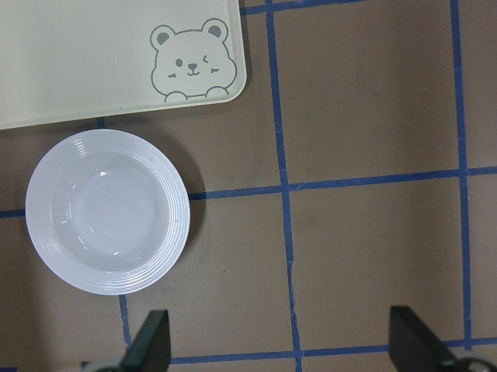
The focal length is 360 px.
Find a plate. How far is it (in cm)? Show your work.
Position in the image: (107, 207)
Opposite edges: (107, 129), (107, 294)
Size in pixels = 294 - 129 = 165 px
Physical size ≈ 22.3 cm
Distance from the camera = focal length × physical size / size in pixels = 360 × 22.3 / 165 = 48.7 cm
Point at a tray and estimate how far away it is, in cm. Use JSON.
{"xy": [80, 60], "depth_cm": 49.1}
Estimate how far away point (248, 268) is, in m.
0.508
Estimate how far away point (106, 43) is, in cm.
48.7
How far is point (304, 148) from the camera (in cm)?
48.8
